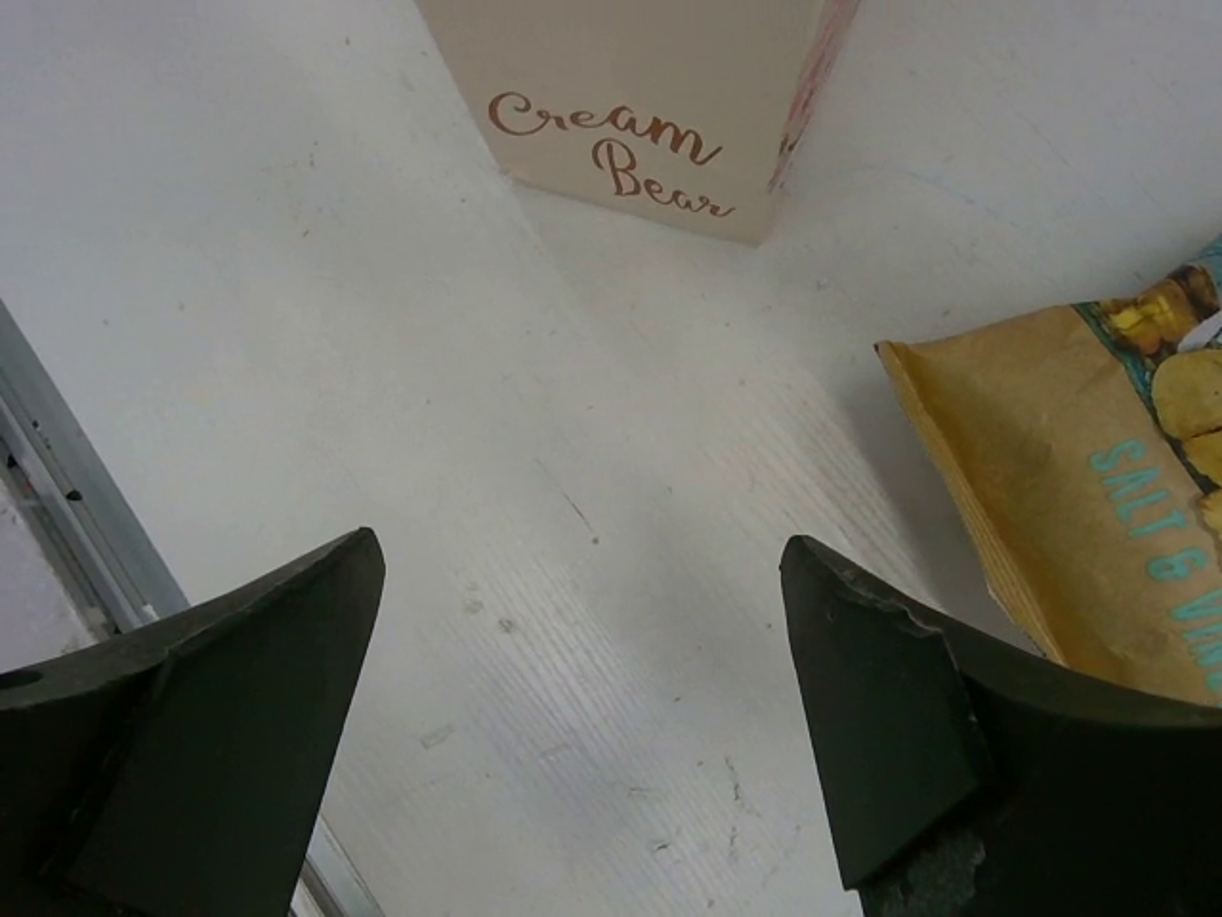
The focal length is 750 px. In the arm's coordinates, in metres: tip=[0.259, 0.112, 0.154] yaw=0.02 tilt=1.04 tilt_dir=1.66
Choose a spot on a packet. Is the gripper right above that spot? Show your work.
Packet: pixel (1066, 421)
Spot straight below the gripper: (643, 565)
Offset right in the picture: about 0.127 m
Offset up in the picture: about 0.039 m
Picture right, in the arm's axes = (cos(yaw), sin(yaw)) = (cos(0.02), sin(0.02)) = (1.000, 0.020)
Picture up, in the arm's axes = (-sin(yaw), cos(yaw)) = (-0.020, 1.000)
Move = offset right * picture right + offset up * picture up = 0.127 * (1.000, 0.020) + 0.039 * (-0.020, 1.000) = (0.126, 0.042) m
Goal = tip + move = (0.259, 0.112) + (0.126, 0.042) = (0.385, 0.154) m
Distance to move = sqrt(0.126^2 + 0.042^2) = 0.133 m
Lined up (within 0.02 m)? 0.133 >= 0.02, so no
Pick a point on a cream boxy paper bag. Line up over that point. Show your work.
Cream boxy paper bag: pixel (659, 109)
Spot straight below the gripper: (643, 565)
Offset right in the picture: about 0.013 m
Offset up in the picture: about 0.132 m
Picture right, in the arm's axes = (cos(yaw), sin(yaw)) = (cos(0.02), sin(0.02)) = (1.000, 0.020)
Picture up, in the arm's axes = (-sin(yaw), cos(yaw)) = (-0.020, 1.000)
Move = offset right * picture right + offset up * picture up = 0.013 * (1.000, 0.020) + 0.132 * (-0.020, 1.000) = (0.010, 0.132) m
Goal = tip + move = (0.259, 0.112) + (0.010, 0.132) = (0.269, 0.244) m
Distance to move = sqrt(0.010^2 + 0.132^2) = 0.132 m
Lined up before moving (within 0.02 m)? 0.132 >= 0.02, so no
